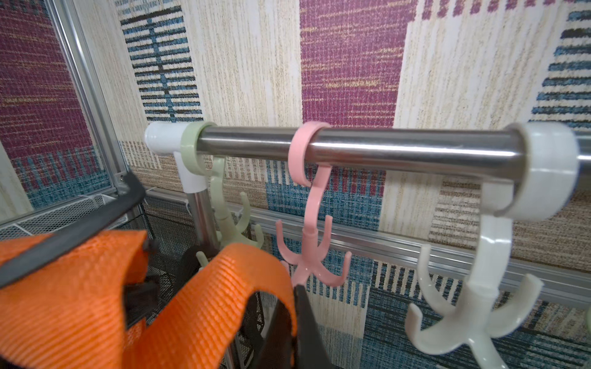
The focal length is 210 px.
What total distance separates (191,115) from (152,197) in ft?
0.741

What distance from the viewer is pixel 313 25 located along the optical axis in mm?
278

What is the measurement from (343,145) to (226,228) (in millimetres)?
158

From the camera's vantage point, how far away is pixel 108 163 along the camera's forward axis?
512 millimetres

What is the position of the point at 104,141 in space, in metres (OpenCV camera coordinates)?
(-0.450, -0.092, 0.496)

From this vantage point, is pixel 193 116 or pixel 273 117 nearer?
pixel 273 117

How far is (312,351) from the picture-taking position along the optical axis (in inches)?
2.39

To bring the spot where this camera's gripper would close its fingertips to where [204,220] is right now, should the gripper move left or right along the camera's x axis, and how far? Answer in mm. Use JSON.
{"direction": "left", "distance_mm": 90}

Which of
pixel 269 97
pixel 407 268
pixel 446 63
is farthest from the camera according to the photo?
pixel 407 268

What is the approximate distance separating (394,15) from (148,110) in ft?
1.555

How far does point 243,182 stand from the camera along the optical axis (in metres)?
0.432

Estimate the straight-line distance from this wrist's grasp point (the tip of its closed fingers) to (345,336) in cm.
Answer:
50.0

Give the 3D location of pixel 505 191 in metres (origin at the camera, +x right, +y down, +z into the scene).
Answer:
(0.098, 0.004, 0.095)

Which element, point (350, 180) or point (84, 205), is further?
point (84, 205)

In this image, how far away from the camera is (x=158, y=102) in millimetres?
424

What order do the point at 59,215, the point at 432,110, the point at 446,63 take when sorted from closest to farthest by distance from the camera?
the point at 446,63 < the point at 432,110 < the point at 59,215

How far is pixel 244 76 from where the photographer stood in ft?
1.110

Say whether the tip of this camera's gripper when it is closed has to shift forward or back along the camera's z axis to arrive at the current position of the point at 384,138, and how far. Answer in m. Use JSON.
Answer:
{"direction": "forward", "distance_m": 0.022}

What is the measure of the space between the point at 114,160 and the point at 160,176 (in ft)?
0.429

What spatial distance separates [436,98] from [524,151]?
21.2 cm

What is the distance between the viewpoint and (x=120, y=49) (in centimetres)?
41.2

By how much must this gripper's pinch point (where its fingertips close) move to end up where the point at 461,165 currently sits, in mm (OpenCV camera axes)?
(83, -58, 7)

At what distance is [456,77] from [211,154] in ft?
0.953

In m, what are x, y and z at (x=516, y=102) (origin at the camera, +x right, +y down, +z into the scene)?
(0.258, -0.085, 0.238)

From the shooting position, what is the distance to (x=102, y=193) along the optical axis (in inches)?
20.14

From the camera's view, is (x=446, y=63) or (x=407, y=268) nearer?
(x=446, y=63)

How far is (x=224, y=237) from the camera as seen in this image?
0.762 ft
